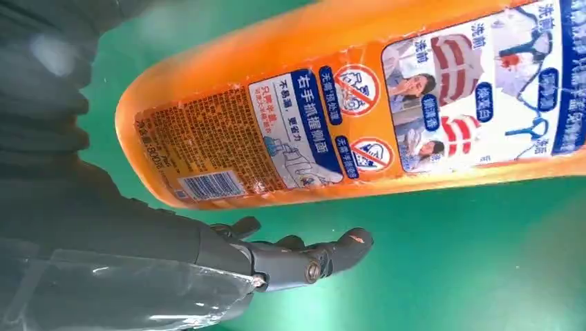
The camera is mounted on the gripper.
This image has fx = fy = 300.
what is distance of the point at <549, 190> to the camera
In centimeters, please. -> approx. 15.2 centimeters
